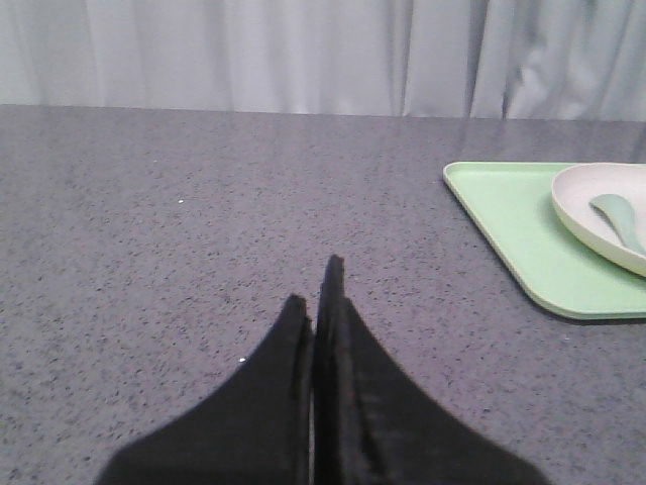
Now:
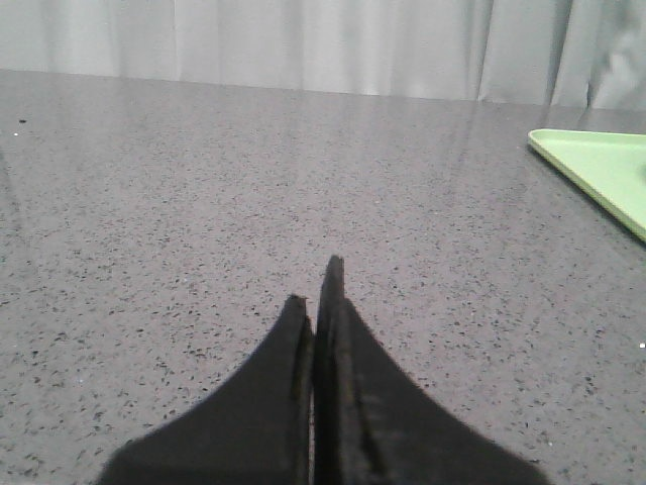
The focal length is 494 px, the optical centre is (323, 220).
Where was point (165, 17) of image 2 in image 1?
[82, 41]
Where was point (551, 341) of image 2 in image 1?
hidden
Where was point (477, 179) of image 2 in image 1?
[393, 226]
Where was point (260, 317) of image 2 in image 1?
hidden
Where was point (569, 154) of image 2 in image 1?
[478, 186]
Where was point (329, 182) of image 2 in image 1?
[255, 243]
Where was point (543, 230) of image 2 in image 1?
[445, 290]
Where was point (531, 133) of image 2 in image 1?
[445, 168]
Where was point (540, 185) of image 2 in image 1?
[448, 230]
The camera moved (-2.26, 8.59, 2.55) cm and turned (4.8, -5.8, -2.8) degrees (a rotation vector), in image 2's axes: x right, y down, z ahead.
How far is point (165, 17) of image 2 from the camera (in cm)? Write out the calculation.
Same point in image 1: (82, 41)
Lens distortion: small
Without the rotation = (82, 41) rotated by (-4.8, 5.8, 2.8) degrees = (154, 83)
Shift in y = 83 - 17 = 66 px
Pixels from centre = 83 - 220 = -137 px
Depth = (focal length * move down - pixels from centre * move ahead) / shift = (494 * 8.59 - (-137) * 2.55) / 66 = (4243.46 - (-349.35)) / 66 = 4592.81 / 66 = 69.6 cm
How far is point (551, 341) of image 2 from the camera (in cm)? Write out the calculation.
Same point in image 1: hidden, so can't triangulate
Depth by eye: about 24.0 cm
